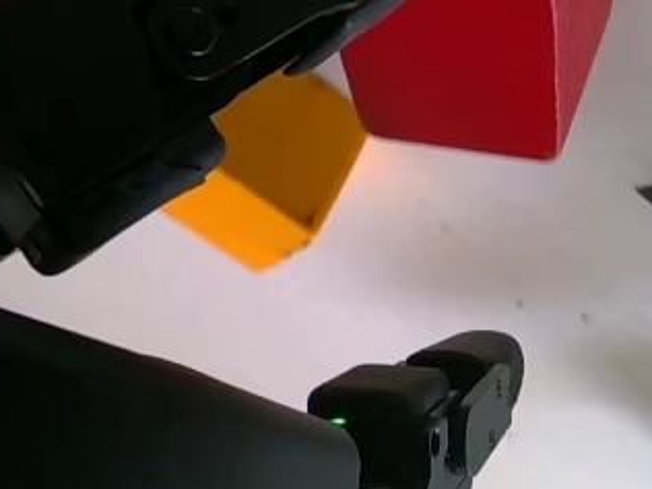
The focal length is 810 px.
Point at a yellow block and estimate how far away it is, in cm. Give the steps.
Position in the image: (296, 137)
Endpoints: (225, 251), (321, 79)
Apparent span = sqrt((321 - 225)**2 + (251 - 79)**2) = 197 px
True span ~ 6.5 cm
Depth = focal length * true span / apparent span = 810 * 6.5 / 197 = 26.7 cm
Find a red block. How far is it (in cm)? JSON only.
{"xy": [477, 67], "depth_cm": 16.2}
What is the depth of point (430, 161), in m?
0.274
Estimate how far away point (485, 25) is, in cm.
15.3
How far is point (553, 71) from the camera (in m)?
0.153
